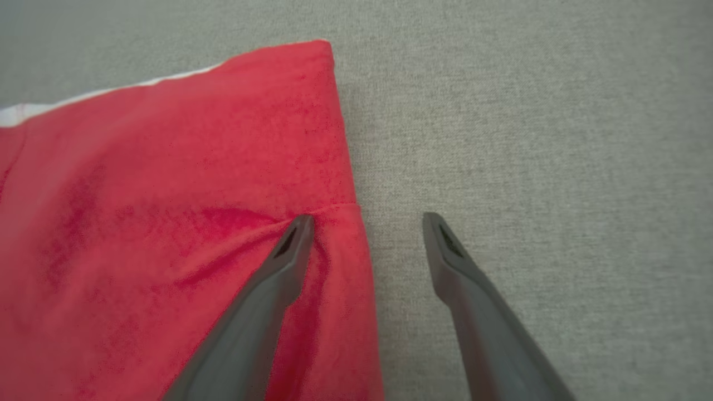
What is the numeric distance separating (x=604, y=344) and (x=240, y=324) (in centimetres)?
12.3

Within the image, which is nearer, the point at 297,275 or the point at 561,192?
the point at 297,275

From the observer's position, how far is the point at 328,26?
6.45 inches

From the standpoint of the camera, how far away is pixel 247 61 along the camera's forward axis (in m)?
0.111

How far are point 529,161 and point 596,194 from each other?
0.029 m

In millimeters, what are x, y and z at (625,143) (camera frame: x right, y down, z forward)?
(119, -24, 116)

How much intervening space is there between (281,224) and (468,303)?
0.232 ft

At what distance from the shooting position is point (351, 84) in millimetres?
145

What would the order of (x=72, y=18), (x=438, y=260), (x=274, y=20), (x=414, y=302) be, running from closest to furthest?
(x=438, y=260), (x=414, y=302), (x=274, y=20), (x=72, y=18)

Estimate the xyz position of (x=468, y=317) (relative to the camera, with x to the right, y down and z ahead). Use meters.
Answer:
(0.028, 0.029, 0.067)

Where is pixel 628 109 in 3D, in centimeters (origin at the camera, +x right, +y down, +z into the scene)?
(12.6, -4.2, 12.1)

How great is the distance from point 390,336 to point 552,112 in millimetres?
123

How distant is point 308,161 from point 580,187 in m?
0.113

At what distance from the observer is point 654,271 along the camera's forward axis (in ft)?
0.328

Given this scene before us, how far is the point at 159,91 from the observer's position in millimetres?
108

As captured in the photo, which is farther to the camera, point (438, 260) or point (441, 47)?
point (441, 47)

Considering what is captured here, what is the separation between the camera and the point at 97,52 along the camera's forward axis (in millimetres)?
192

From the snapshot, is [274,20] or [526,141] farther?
[274,20]

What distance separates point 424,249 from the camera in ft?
0.371

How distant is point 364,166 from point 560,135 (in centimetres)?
8.9

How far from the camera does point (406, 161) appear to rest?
0.126 meters

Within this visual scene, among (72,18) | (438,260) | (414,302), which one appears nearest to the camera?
(438,260)

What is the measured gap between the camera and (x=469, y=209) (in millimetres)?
116
